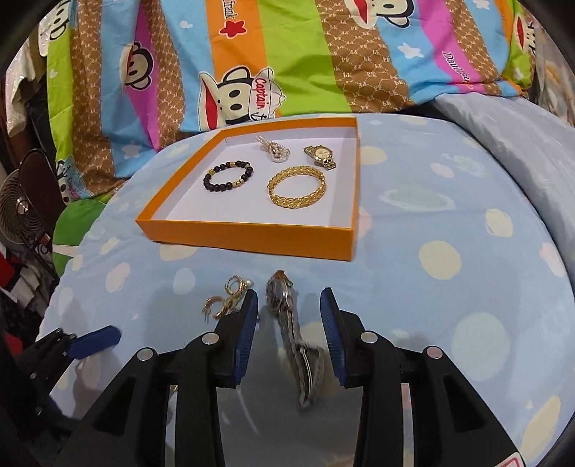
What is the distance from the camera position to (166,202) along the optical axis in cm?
22.7

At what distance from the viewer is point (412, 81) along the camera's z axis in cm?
31.0

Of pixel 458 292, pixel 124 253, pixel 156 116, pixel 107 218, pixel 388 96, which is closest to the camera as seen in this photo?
pixel 458 292

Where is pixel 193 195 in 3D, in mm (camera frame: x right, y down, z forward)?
(-117, -57, 251)

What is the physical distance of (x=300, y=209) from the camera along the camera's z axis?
195 mm

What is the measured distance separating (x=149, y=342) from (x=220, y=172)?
0.716 ft

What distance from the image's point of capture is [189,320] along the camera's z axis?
14.3cm

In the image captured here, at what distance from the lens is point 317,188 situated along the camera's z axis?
7.70 inches

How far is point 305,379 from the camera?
0.340ft

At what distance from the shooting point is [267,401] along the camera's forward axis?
0.329 feet

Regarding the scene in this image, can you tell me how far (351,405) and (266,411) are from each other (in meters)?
0.046

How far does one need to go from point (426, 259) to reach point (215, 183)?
23.7 cm

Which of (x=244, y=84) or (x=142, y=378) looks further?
(x=244, y=84)

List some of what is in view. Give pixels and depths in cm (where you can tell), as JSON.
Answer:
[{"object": "black bead bracelet", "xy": [227, 176]}, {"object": "gold chain bangle", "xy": [297, 186]}, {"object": "fan", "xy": [22, 216]}, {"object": "pale blue pillow", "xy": [514, 137]}, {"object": "gold watch", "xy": [320, 156], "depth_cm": 22.8}, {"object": "striped monkey-print blanket", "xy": [288, 54], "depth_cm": 37.3}]

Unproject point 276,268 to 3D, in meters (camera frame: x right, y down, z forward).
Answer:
(-0.009, 0.019, 0.158)

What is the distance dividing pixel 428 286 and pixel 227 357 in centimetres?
12.6

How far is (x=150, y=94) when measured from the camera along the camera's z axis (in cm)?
47.4

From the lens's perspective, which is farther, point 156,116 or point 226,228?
point 156,116
